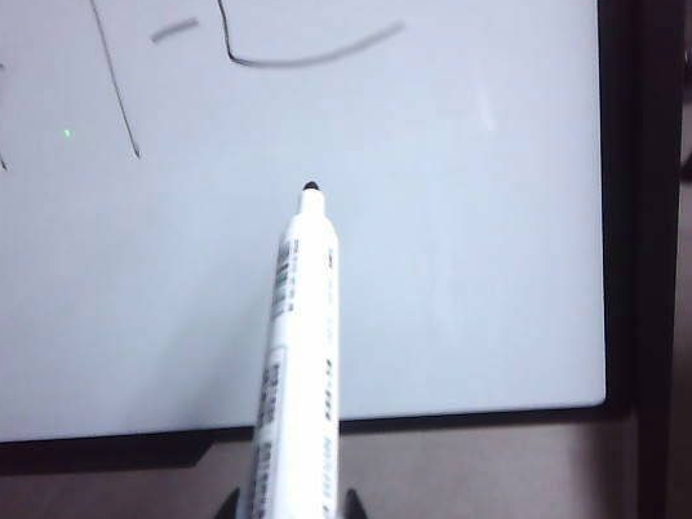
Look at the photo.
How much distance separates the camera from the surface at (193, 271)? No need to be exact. 16 in
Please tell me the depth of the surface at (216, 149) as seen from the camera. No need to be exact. 14 in
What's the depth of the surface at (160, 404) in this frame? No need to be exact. 19 in
